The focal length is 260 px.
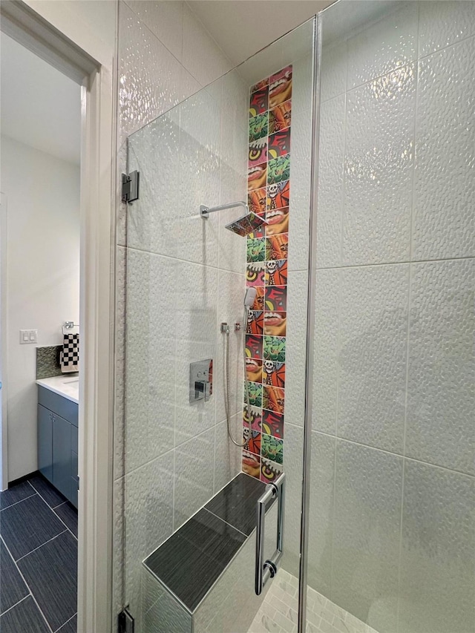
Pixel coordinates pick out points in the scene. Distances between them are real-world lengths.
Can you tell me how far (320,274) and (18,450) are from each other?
268 centimetres

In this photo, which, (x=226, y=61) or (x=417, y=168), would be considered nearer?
(x=417, y=168)

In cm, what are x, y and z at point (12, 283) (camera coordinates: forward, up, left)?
(212, 27, 183)

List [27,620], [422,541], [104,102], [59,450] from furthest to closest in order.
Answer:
[59,450] > [27,620] > [422,541] > [104,102]

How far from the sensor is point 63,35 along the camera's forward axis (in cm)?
74

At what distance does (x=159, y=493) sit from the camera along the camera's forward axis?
3.29 feet

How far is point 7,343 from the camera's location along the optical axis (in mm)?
2088

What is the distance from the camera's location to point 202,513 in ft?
3.67

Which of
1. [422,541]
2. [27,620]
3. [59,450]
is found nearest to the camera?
[422,541]

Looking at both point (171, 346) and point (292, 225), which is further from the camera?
point (292, 225)

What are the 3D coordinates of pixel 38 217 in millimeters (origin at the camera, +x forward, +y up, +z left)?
(2281, 865, 1728)

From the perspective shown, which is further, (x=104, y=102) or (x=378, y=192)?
(x=378, y=192)

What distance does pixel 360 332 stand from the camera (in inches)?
43.8

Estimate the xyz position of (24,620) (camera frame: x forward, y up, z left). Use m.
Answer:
(1.20, -1.39, 0.97)

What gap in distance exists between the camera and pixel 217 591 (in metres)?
0.90

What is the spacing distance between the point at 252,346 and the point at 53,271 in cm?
212

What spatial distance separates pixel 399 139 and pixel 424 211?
0.31m

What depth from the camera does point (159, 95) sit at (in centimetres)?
101

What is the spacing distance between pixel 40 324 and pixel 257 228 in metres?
2.14

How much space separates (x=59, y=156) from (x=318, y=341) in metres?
2.78

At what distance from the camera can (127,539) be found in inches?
36.0

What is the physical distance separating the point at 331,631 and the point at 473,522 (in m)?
0.71

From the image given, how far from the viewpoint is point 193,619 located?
0.81 metres
